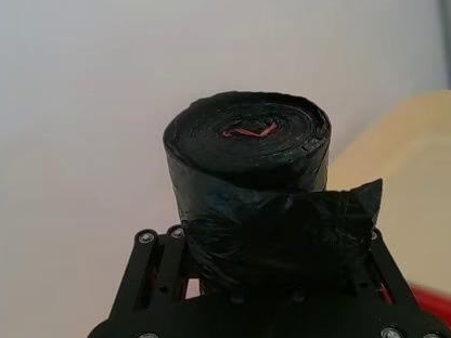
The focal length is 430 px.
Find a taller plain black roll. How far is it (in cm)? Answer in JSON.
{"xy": [246, 153], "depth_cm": 11.7}
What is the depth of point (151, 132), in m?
0.398
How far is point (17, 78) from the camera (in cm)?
30.9
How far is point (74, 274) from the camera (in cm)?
36.1
